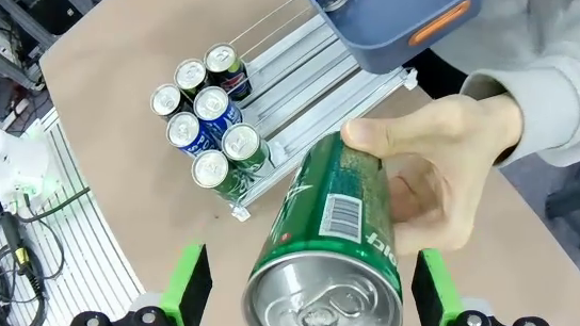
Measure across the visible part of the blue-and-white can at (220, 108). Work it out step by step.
Actual span ~ 4.9 cm
Edge pixels: (203, 123), (230, 100)
Span in the image = sqrt((230 - 203)**2 + (123 - 100)**2) = 35 px
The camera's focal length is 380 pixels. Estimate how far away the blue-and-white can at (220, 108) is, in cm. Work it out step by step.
Distance from the camera = focal length * actual span / span in the image = 380 * 4.9 / 35 = 53.2 cm
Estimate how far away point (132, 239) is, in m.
0.630
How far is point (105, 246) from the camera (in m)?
0.770
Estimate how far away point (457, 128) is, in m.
0.217
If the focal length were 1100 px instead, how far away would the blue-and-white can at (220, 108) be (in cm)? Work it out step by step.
Distance from the camera = focal length * actual span / span in the image = 1100 * 4.9 / 35 = 154.0 cm
